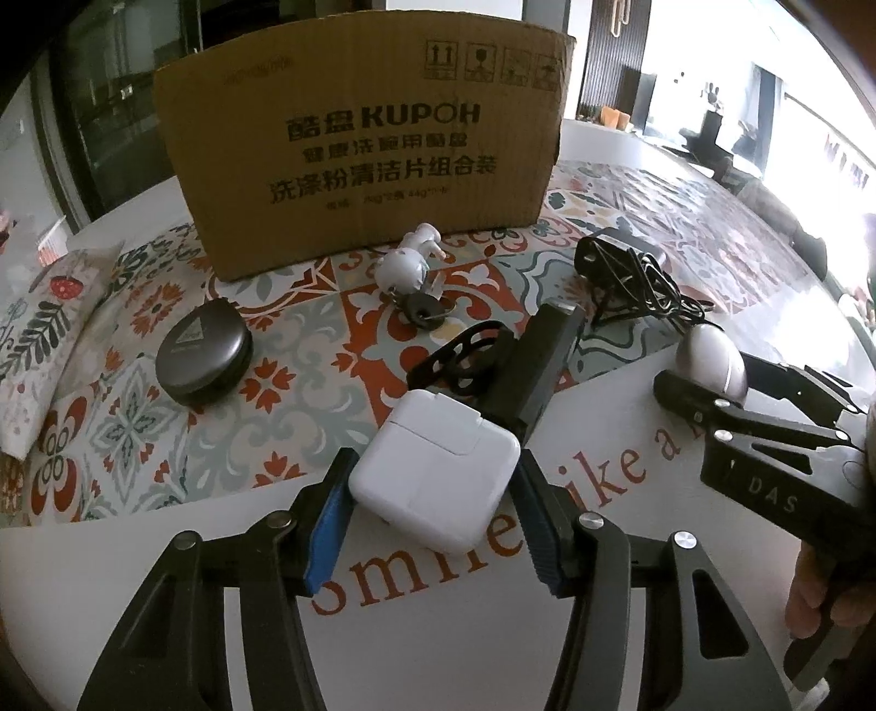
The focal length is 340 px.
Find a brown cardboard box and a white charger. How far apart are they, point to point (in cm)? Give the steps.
Brown cardboard box: at (311, 139), depth ≈ 13.4 cm
White charger: at (433, 472), depth ≈ 9.6 cm
Difference across the image ≈ 16.1 cm
Depth difference = 13.4 - 9.6 = 3.8 cm
Total distance = √(difference across the image² + depth difference²) = √(16.1² + 3.8²) = 16.5 cm
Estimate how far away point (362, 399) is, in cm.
14.3
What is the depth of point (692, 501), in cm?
11.4
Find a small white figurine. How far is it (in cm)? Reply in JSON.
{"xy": [403, 270], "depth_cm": 16.1}
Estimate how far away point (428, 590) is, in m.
0.099
